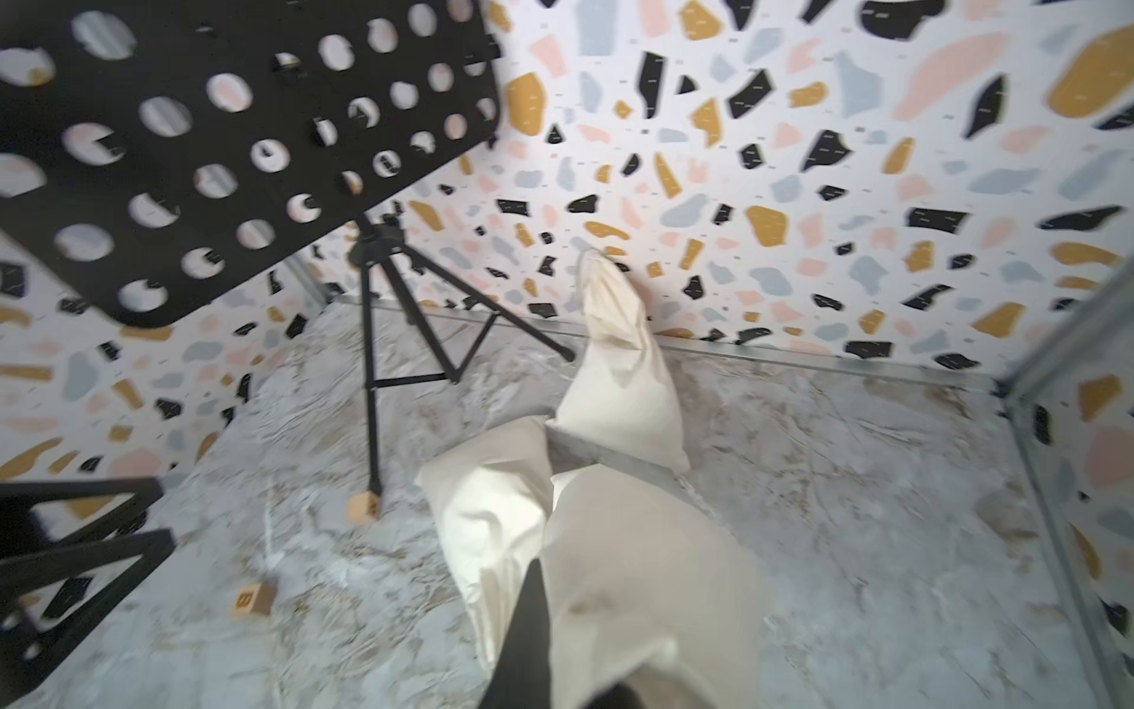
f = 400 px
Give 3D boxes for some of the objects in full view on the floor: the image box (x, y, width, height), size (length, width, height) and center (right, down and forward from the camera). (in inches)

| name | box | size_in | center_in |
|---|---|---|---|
| small wooden cube | [233, 583, 43, 33] | [1.2, 1.1, 1.1] | [-15.1, 11.2, 19.1] |
| small wooden cube | [346, 491, 35, 34] | [1.4, 1.1, 1.2] | [-10.7, 7.7, 20.9] |

